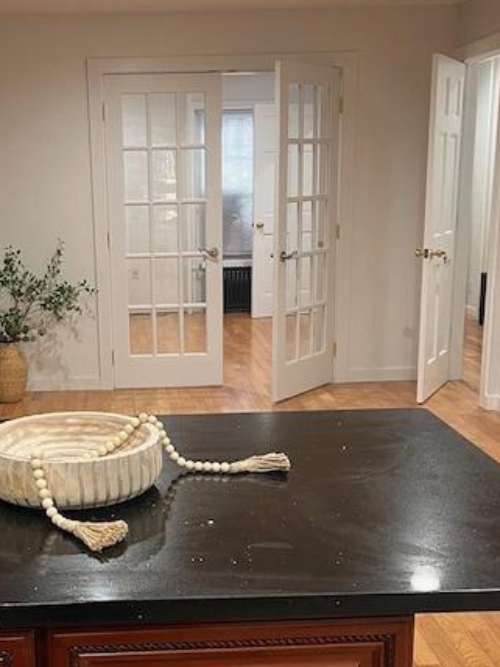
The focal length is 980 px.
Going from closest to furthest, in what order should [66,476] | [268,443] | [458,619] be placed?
[66,476] < [268,443] < [458,619]

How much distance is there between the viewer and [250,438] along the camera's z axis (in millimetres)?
1799

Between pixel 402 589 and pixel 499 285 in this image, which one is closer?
pixel 402 589

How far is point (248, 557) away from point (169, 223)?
5235 mm

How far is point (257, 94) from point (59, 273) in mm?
4362

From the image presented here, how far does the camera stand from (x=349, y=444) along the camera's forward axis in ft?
5.78

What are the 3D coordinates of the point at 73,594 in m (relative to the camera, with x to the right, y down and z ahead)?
(-0.21, 0.31, 1.11)

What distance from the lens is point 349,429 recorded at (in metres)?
1.86

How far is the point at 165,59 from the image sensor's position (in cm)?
618

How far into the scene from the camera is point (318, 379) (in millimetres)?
6431

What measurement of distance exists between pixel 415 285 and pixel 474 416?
127 cm

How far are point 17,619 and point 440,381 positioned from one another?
5490 millimetres

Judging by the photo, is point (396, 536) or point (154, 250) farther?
point (154, 250)

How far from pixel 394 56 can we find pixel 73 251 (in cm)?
233

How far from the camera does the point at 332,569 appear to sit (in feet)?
3.93

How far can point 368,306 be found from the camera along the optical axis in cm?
659

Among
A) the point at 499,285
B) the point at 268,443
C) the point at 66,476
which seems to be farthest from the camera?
the point at 499,285

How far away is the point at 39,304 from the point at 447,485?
196 inches

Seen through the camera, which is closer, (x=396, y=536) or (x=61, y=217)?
(x=396, y=536)

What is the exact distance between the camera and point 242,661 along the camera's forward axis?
45.6 inches

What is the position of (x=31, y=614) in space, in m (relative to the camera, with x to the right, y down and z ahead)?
(-0.25, 0.32, 1.08)

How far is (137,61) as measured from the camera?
615 centimetres

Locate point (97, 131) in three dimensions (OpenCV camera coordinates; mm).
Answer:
(-953, -1242, 6175)
